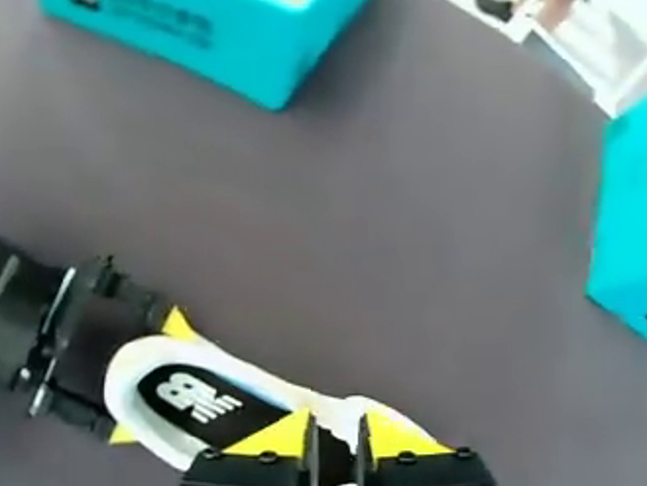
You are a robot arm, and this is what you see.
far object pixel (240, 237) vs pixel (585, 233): pixel (585, 233)
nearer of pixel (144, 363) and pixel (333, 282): pixel (144, 363)
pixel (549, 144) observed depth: 48.0 cm
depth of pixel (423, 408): 35.4 cm
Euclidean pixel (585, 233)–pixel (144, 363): 50.4 cm
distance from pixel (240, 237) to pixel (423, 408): 22.9 cm
